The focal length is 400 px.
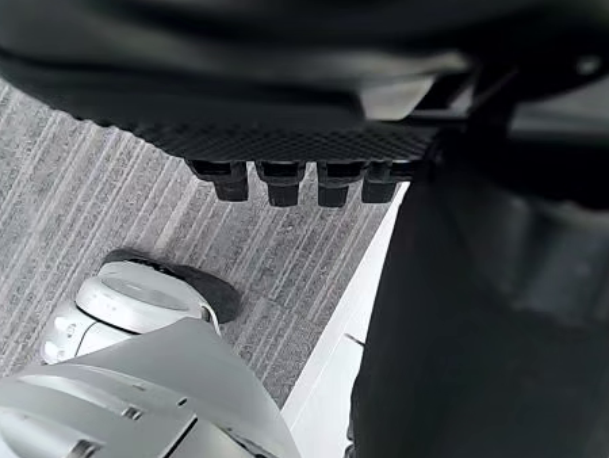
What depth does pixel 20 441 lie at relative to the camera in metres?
0.075

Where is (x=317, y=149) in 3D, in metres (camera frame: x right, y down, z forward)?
(0.002, -0.014, 0.074)

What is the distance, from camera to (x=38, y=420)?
0.079 meters

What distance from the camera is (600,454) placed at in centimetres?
5.0

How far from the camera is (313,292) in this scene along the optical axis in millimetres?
622

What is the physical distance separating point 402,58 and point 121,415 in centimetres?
8.8

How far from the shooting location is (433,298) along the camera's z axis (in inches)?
2.08

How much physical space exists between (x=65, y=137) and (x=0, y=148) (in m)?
0.087

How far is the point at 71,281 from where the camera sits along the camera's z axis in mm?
577

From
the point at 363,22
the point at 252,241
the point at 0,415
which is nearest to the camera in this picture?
the point at 363,22

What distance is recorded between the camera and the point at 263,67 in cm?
5.1

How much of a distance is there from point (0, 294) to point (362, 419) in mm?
666

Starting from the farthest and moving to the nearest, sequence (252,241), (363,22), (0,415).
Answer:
(252,241), (0,415), (363,22)

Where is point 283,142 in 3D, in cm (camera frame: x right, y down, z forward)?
(-0.4, -1.5, 7.2)

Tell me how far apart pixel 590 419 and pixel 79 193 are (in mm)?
648

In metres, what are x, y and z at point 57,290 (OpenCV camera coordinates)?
(-0.353, 0.088, 0.574)

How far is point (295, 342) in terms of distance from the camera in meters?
0.614

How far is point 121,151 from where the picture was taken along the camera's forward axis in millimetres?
595

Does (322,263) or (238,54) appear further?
(322,263)

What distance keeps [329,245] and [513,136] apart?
580 mm

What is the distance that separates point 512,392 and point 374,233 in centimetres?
59.7

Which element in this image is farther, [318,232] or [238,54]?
[318,232]

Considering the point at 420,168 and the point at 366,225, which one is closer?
the point at 420,168
